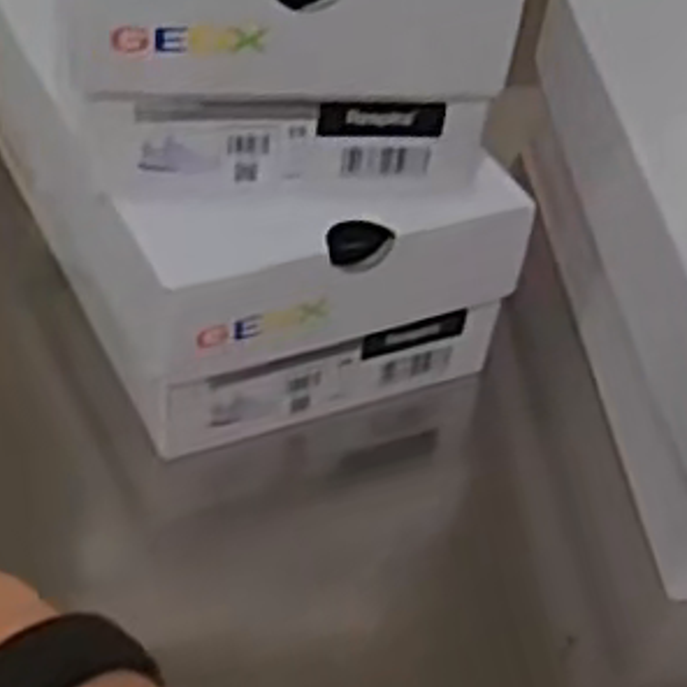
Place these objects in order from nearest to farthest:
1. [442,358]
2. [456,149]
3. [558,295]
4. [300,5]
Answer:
[300,5] → [456,149] → [442,358] → [558,295]

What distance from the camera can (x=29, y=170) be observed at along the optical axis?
682 millimetres

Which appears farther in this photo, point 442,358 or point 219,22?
point 442,358

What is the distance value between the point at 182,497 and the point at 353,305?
0.404 ft

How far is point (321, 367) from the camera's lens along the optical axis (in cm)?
60.4

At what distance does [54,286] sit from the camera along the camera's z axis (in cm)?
69.3

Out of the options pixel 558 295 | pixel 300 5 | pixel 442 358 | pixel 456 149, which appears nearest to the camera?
pixel 300 5

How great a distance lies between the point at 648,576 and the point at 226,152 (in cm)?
25.3

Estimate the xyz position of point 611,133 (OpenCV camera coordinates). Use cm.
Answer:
(11.9, -9.3, 61.5)

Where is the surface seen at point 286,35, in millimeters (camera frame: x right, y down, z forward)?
(-21, -117, 516)

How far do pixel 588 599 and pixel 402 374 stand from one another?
14.3 cm

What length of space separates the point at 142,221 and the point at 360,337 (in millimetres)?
112

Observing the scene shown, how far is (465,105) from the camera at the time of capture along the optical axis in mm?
559

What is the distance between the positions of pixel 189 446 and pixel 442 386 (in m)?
0.130

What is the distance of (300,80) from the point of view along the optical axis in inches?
20.98

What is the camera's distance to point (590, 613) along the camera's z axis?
66.2cm

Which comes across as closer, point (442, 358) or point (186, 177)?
point (186, 177)

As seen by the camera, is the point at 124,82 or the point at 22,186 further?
the point at 22,186

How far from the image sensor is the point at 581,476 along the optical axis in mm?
686

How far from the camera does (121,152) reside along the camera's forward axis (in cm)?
54.6

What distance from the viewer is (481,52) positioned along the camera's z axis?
0.537 metres

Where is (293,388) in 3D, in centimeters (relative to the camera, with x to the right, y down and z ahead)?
(-2.2, 2.0, 60.5)

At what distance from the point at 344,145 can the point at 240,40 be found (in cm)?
7.6
